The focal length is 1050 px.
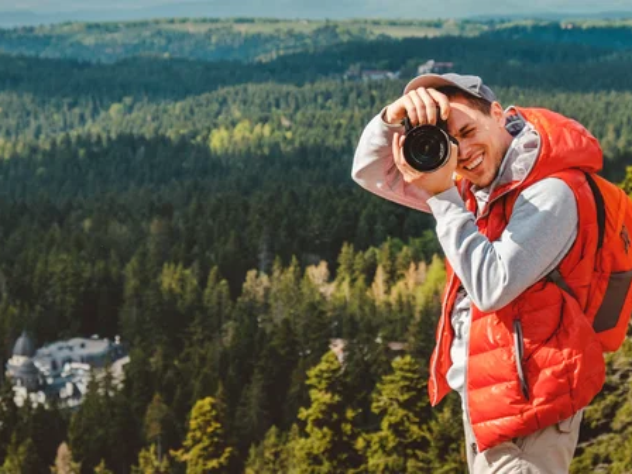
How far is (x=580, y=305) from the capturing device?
520 centimetres

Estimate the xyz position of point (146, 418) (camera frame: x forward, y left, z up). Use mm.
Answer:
(52367, 8408, -8969)

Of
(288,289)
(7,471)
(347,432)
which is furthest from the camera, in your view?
(288,289)

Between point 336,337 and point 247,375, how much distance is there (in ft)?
37.3

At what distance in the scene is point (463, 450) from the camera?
1079 inches

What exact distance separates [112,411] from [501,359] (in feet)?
165

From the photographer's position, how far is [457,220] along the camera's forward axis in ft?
16.4

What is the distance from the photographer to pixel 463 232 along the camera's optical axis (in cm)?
498

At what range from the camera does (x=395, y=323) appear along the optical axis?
67.3 meters

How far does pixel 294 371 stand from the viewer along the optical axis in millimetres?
56472

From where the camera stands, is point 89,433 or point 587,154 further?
point 89,433

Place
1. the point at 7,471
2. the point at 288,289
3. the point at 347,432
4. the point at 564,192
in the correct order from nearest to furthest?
the point at 564,192 < the point at 347,432 < the point at 7,471 < the point at 288,289

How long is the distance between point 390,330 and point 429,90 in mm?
60906

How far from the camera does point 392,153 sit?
5481mm

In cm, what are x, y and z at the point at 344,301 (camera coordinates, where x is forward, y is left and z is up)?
(7722, -212, -470)

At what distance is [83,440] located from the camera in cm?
5171

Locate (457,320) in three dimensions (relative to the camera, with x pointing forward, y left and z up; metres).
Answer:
(5.54, -0.75, -0.44)

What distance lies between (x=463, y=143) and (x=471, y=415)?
137 cm

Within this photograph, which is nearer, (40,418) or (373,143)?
(373,143)

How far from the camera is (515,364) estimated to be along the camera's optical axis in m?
5.06

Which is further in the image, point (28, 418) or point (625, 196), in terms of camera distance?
point (28, 418)

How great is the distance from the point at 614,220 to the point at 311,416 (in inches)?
1074

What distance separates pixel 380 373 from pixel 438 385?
4843 centimetres
